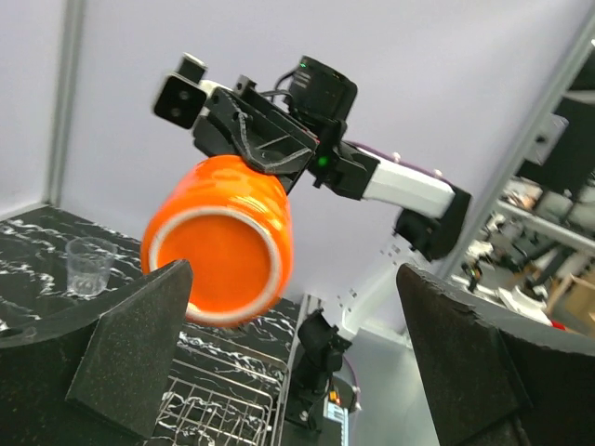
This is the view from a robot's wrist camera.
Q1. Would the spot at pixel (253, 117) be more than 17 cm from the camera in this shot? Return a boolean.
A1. true

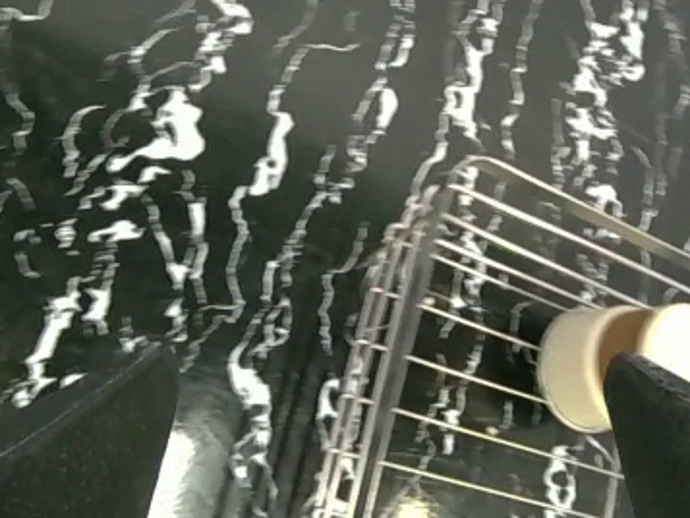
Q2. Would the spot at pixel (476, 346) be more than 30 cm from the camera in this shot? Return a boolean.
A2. true

